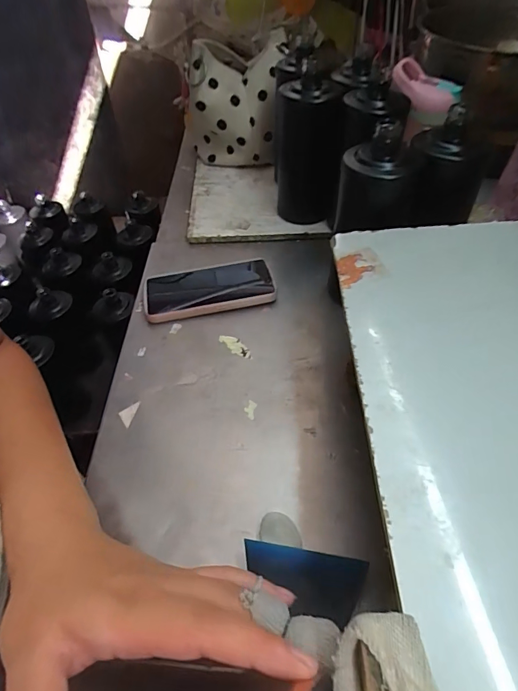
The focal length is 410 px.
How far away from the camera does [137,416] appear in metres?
0.416

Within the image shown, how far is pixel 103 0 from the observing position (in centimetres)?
158.0

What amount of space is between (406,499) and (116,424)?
0.275 metres

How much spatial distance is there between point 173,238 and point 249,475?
0.380m

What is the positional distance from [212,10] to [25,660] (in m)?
1.424

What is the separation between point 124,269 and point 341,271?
0.567 m

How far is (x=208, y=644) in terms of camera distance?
0.178 meters

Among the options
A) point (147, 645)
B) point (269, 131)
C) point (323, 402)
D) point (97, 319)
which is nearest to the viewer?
point (147, 645)

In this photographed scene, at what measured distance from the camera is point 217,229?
0.590m

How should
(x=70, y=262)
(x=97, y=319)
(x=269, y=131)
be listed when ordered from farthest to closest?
(x=70, y=262) → (x=97, y=319) → (x=269, y=131)

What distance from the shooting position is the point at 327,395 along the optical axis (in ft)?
1.384

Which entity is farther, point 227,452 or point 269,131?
point 269,131

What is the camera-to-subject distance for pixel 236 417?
0.410 metres

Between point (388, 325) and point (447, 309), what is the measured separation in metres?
0.049

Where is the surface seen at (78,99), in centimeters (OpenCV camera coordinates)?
(-63.7, -86.4, 144.9)

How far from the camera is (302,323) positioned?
489mm

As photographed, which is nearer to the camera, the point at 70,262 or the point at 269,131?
the point at 269,131

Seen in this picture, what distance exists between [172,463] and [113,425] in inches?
3.03

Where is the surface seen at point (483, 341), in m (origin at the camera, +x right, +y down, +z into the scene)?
(0.176, -0.003, 0.323)

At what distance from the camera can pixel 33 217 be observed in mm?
963

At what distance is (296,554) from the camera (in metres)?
0.307

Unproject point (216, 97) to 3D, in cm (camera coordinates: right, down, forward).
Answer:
(-6.5, -37.5, 62.2)

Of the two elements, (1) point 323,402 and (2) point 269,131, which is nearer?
(1) point 323,402
